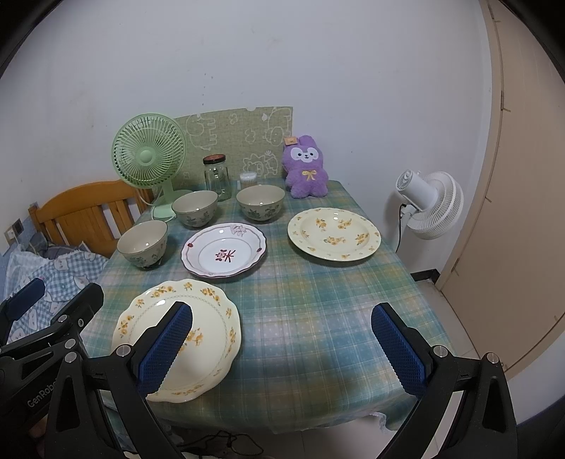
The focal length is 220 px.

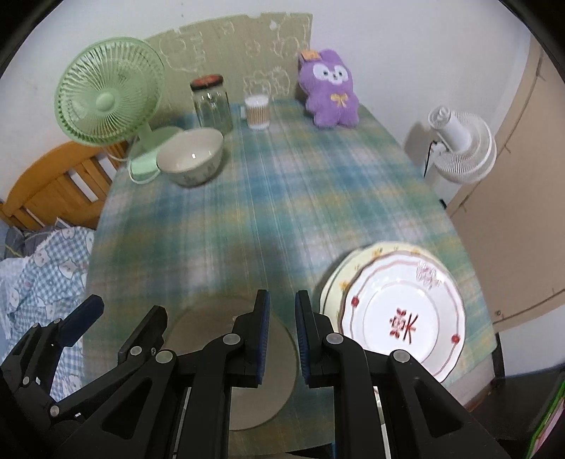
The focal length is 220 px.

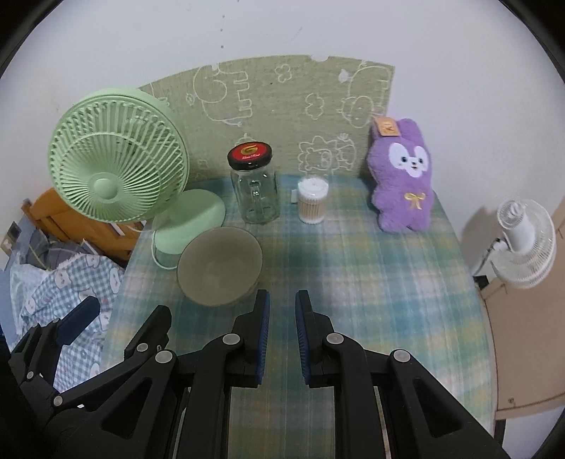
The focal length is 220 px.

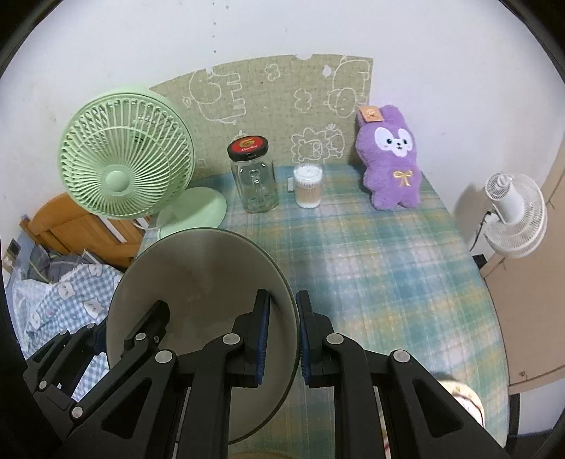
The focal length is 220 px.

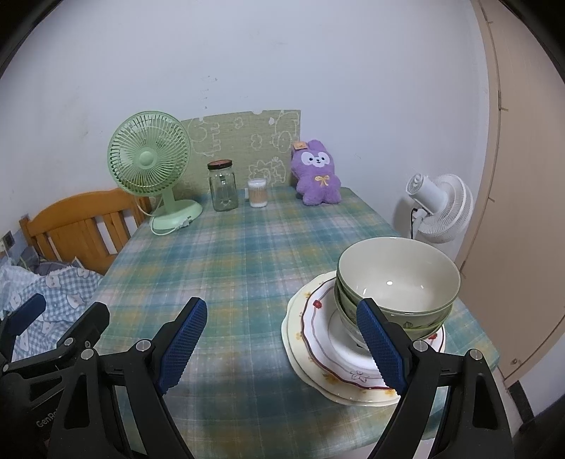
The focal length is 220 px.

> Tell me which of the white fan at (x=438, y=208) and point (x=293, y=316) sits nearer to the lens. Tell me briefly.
Closer: point (x=293, y=316)
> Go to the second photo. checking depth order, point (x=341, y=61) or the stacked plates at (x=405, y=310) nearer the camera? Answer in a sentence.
The stacked plates at (x=405, y=310) are closer to the camera.
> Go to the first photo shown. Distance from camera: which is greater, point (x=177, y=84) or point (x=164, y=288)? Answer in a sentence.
Point (x=177, y=84) is further.
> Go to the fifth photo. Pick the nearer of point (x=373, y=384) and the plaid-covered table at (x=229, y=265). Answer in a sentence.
The closer one is point (x=373, y=384).
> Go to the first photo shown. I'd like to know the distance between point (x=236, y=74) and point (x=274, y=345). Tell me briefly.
approx 74.5 cm
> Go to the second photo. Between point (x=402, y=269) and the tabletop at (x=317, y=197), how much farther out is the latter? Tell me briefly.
Around 10.8 cm deeper.
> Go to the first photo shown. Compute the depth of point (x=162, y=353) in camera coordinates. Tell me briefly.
Roughly 7.3 cm.
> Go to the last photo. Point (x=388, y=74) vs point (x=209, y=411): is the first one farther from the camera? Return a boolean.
True
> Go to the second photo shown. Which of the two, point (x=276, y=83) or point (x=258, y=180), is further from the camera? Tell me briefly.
Farther: point (x=276, y=83)
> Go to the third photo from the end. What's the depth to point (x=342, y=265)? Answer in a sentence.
Point (x=342, y=265) sits about 34.7 cm away.
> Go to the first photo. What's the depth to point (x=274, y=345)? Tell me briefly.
Estimated at 28.8 cm.
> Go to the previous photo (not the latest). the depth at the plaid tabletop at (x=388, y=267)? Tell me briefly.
Roughly 33.1 cm from the viewpoint.
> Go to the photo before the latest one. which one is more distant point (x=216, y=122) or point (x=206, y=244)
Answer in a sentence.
Point (x=216, y=122) is the farther one.
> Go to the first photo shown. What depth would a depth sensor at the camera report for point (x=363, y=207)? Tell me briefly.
Depth: 88.9 cm.
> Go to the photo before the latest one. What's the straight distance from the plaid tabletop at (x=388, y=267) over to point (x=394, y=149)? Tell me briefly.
~22.3 cm
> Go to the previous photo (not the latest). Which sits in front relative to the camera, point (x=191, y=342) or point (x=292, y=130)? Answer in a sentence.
The closer one is point (x=191, y=342).
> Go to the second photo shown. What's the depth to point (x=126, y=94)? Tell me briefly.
Around 21.8 cm.
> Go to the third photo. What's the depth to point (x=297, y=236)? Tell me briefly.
Roughly 38.8 cm.
